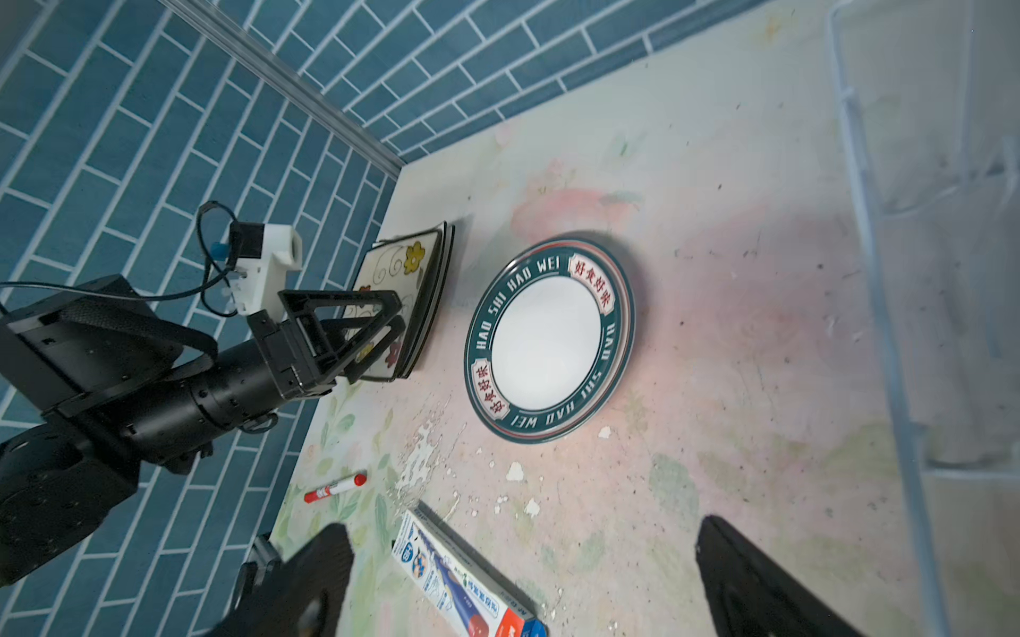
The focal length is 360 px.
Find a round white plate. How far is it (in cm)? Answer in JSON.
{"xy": [546, 341], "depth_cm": 38.3}
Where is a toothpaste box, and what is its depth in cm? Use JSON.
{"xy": [464, 584], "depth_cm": 33.2}
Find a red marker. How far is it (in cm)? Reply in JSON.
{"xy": [336, 489], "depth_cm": 52.3}
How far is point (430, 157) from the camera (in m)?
0.69
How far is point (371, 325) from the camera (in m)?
0.29
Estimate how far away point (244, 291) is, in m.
0.27
